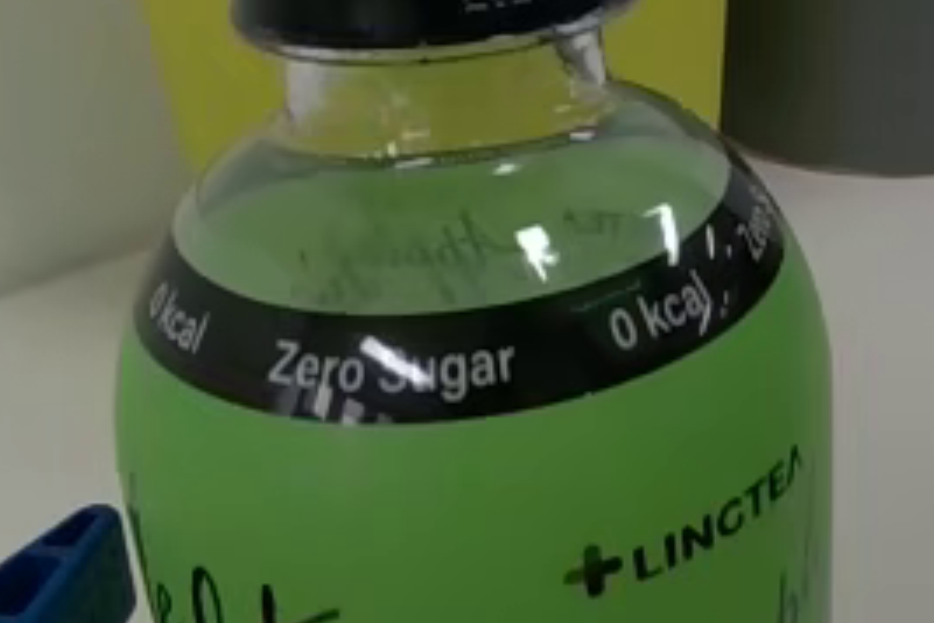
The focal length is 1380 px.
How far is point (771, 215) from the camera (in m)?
0.121
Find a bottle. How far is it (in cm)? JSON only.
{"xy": [477, 491], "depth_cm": 9.7}
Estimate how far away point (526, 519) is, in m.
0.098
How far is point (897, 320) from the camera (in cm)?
41.7
